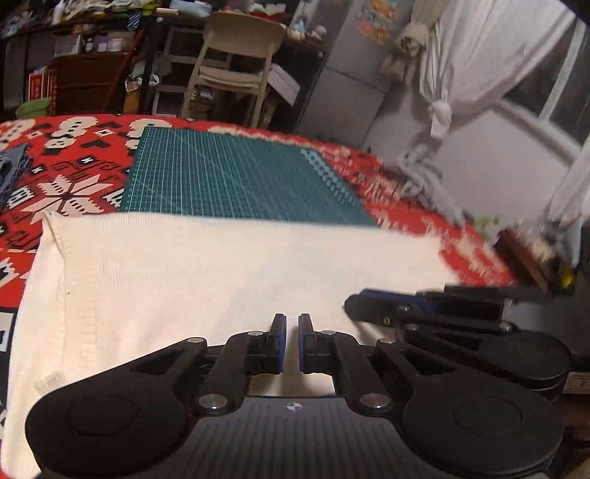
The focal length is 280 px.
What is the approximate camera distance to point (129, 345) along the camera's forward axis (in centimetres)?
12.5

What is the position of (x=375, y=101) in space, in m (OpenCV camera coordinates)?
(0.533, -1.032, 1.560)

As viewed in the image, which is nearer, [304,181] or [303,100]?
[304,181]

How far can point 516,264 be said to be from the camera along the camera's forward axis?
68.0 cm

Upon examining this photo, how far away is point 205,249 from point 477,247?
1.607ft

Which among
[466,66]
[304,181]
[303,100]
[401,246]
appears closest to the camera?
[401,246]

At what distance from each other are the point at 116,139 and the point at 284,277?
30.7 centimetres

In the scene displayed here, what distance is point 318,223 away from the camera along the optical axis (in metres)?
0.301

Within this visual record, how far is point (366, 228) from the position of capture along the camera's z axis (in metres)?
0.301

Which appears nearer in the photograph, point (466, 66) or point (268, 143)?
point (268, 143)

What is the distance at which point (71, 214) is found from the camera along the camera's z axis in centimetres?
18.3

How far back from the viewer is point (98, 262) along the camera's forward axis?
14.6 cm

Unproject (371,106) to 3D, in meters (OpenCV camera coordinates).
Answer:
(0.512, -1.006, 1.582)

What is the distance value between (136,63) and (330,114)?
49.32 inches

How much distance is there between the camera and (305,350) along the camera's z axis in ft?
0.340

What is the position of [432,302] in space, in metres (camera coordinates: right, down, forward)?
(0.088, 0.029, 0.158)

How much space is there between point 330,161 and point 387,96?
61.84 inches

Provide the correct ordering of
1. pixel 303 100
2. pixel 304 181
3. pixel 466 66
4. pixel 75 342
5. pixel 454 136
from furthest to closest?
pixel 303 100
pixel 454 136
pixel 466 66
pixel 304 181
pixel 75 342

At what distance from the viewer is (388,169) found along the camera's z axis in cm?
51.5

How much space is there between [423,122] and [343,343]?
1720 millimetres

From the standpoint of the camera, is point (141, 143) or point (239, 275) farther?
point (141, 143)

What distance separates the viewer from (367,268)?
0.807 ft

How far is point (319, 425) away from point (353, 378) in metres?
0.021
